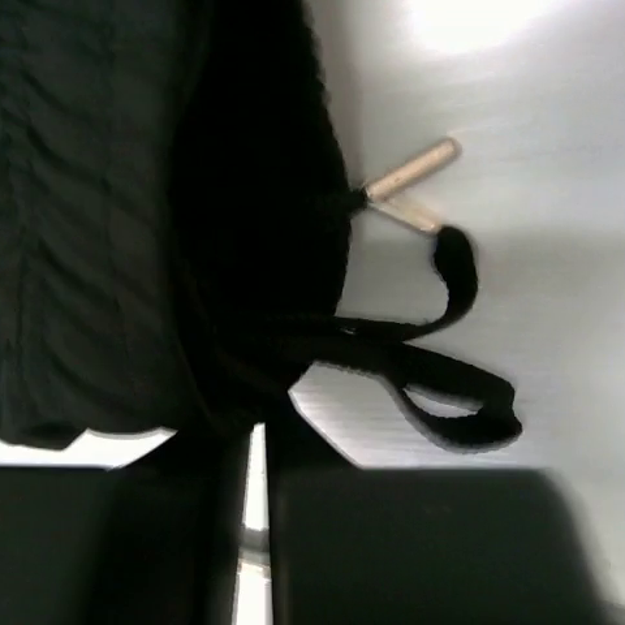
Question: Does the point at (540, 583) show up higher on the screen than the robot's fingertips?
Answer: No.

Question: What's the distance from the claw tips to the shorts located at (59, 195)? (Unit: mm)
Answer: That's about 77 mm.

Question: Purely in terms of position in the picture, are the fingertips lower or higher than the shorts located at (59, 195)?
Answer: The fingertips are lower in the picture.

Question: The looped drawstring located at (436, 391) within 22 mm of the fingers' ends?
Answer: No.

